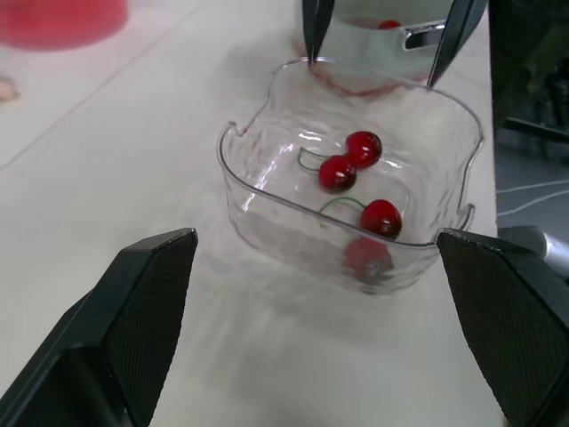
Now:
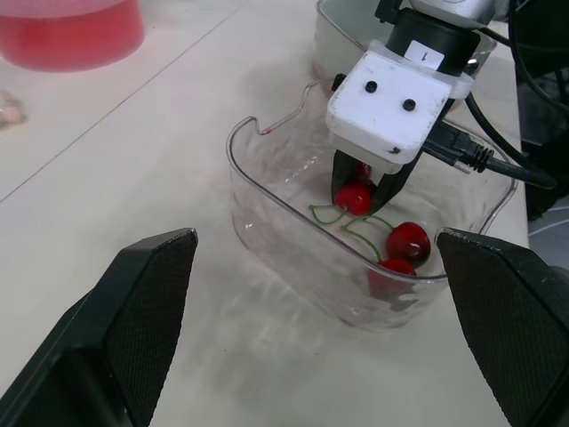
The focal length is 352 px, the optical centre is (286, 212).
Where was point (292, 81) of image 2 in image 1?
[273, 55]
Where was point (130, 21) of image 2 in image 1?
[114, 1]
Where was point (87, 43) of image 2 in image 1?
[74, 22]
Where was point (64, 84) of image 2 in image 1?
[53, 64]
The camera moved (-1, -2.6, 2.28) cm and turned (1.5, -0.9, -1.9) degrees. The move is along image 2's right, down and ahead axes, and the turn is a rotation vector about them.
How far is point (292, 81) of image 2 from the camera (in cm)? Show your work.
Same point in image 1: (273, 55)
Lens distortion: small
Without the rotation = (273, 55) rotated by (-1.5, 0.9, 1.9) degrees = (284, 66)
Parallax in y = 66 − 81 = -15 px
Pixels from centre = 66 − 212 = -146 px
Depth = (focal length × move down − pixels from centre × move ahead) ÷ parallax = (352 × (-2.6) − (-146) × 2.28) ÷ (-15) = (-915.2 − (-332.88)) ÷ (-15) = -582.32 ÷ (-15) = 38.8 cm
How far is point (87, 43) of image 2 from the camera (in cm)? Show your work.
Same point in image 1: (74, 22)
Lens distortion: small
Without the rotation = (74, 22) rotated by (-1.5, 0.9, 1.9) degrees = (90, 29)
Parallax in y = 29 − 43 = -14 px
Pixels from centre = 29 − 212 = -183 px
Depth = (focal length × move down − pixels from centre × move ahead) ÷ parallax = (352 × (-2.6) − (-183) × 2.28) ÷ (-14) = (-915.2 − (-417.24)) ÷ (-14) = -497.96 ÷ (-14) = 35.6 cm
